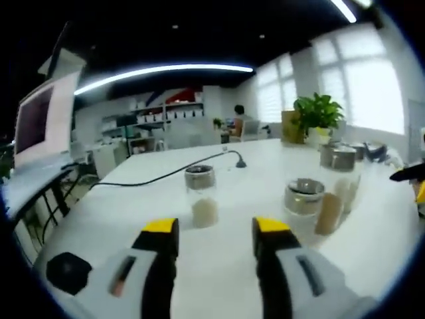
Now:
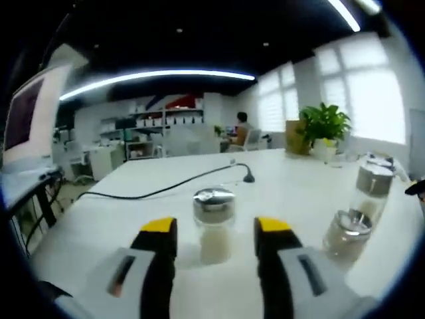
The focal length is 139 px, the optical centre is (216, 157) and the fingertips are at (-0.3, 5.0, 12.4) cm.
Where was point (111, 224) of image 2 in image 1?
[119, 206]
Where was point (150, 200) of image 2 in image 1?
[153, 185]
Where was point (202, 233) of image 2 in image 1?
[194, 203]
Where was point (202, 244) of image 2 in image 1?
[193, 210]
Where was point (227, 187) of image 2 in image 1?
[220, 172]
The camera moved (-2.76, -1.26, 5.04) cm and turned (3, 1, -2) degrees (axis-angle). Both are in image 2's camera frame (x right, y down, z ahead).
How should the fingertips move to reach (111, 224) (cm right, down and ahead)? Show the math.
Match in image 1: (119, 206)
Lens distortion: too large to triangulate
Depth ≈ 18.3 cm
Right of the camera ≈ -19.9 cm
Down from the camera ≈ 12.6 cm
Offset = (right, down, depth) - fingertips = (-19.9, 12.6, 18.3) - (-0.3, 5.0, 12.4) = (-19.6, 7.6, 5.9) cm
Between the fingers? no
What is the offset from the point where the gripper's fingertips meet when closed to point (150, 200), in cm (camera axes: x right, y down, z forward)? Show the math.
Match in image 1: (153, 185)
Lens distortion: too large to triangulate
Depth ≈ 30.0 cm
Right of the camera ≈ -16.1 cm
Down from the camera ≈ 10.4 cm
Offset = (right, down, depth) - fingertips = (-16.1, 10.4, 30.0) - (-0.3, 5.0, 12.4) = (-15.8, 5.4, 17.6) cm
Between the fingers? no
